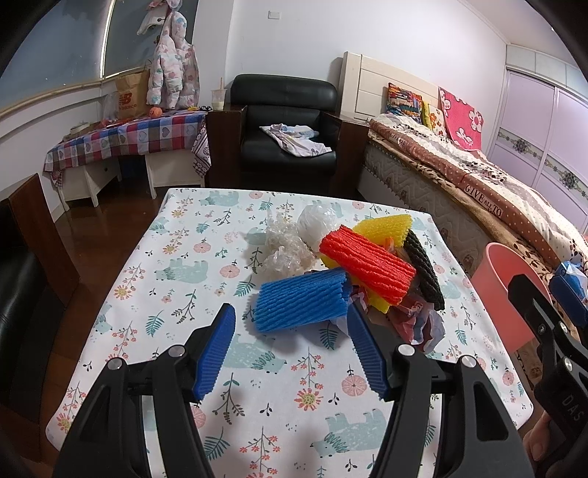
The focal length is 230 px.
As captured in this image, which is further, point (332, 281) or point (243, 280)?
point (243, 280)

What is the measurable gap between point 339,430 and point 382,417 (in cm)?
4.1

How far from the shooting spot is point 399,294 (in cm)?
17.2

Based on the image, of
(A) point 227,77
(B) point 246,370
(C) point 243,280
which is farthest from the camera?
(A) point 227,77

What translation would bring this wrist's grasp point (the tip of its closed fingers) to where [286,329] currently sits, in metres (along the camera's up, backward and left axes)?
(-0.042, -0.079, 0.006)

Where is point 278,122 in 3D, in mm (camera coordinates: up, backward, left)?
(884, -1397, 102)

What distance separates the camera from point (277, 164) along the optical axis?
3.794ft

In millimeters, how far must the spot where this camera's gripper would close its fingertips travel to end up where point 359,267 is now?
80

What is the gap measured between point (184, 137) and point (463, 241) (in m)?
1.39

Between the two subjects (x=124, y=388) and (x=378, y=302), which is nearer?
(x=124, y=388)

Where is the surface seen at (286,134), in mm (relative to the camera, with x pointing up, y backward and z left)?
(668, -1192, 36)

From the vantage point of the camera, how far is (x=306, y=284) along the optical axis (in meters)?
0.20

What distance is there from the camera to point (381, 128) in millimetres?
1183

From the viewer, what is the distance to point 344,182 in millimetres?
1331

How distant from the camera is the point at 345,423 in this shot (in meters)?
0.14

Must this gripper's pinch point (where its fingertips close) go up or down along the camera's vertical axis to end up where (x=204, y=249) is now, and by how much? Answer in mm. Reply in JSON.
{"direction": "up", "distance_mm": 35}

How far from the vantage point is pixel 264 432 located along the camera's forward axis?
5.12 inches

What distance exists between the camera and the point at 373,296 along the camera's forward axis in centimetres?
19.6

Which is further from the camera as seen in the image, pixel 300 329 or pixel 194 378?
pixel 300 329

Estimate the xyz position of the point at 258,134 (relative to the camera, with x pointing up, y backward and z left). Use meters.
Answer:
(0.702, -1.241, 0.210)

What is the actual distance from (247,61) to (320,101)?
672 millimetres

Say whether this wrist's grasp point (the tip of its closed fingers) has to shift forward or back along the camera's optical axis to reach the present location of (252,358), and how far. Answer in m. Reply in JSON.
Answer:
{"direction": "forward", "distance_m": 0.051}

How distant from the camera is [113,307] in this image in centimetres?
18.1

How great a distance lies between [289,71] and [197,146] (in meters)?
1.05

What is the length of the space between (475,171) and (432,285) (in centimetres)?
89.8

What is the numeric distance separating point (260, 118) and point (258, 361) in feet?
5.15

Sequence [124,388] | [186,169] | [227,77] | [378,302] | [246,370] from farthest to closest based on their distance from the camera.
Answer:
[227,77] → [186,169] → [378,302] → [246,370] → [124,388]
